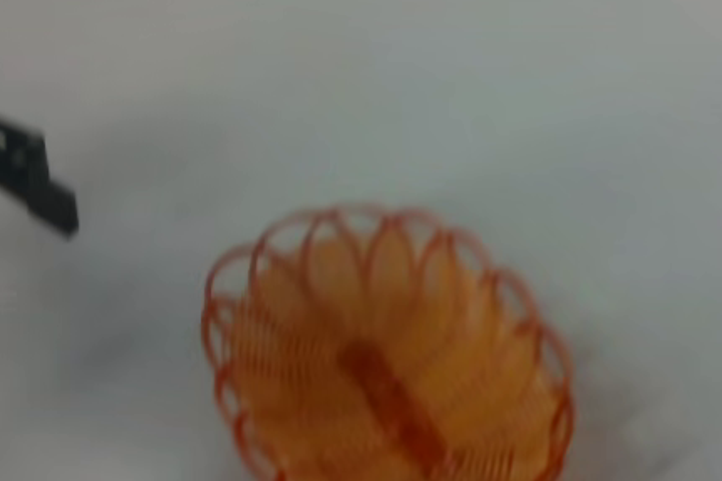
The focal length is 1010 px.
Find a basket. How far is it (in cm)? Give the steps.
Location: (394, 401)
Edges: (242, 451), (534, 305)
Span in the image = √((534 - 242)² + (451 - 305)²) = 326 px
Physical span ≈ 13.8 cm
Distance from the camera = focal length × physical span / span in the image = 1010 × 13.8 / 326 = 42.8 cm
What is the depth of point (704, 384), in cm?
39.6
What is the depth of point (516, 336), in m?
0.422
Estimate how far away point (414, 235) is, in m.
0.468
